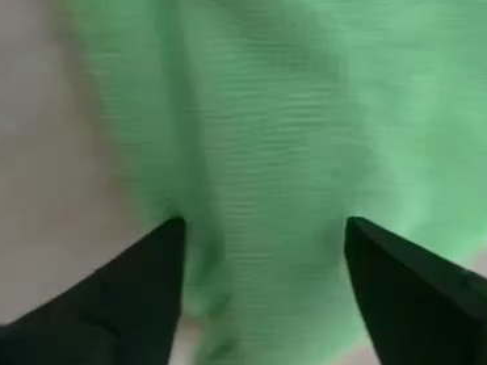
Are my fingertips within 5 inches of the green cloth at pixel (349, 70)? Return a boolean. True
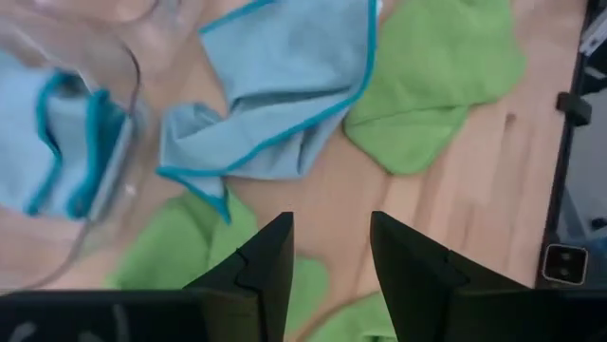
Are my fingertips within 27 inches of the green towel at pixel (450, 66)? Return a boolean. True
